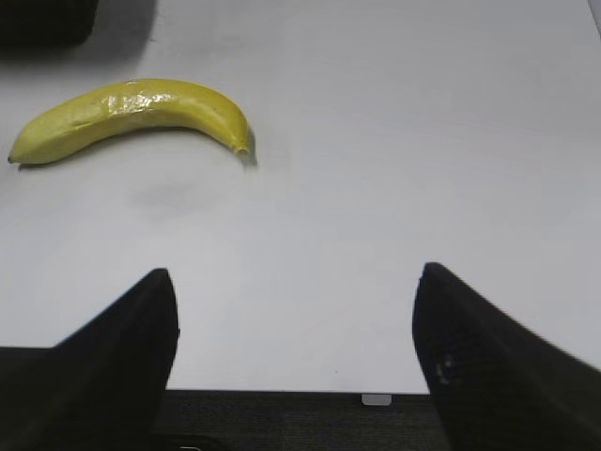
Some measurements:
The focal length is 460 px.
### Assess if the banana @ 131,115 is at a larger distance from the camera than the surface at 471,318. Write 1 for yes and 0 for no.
1

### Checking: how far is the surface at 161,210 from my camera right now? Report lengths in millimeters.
About 351 millimeters

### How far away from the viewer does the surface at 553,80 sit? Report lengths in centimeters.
About 40.1 centimeters

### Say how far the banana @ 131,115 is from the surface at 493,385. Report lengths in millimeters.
About 337 millimeters

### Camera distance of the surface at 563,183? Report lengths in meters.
About 0.361 meters

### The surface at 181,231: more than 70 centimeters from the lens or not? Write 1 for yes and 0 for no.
0

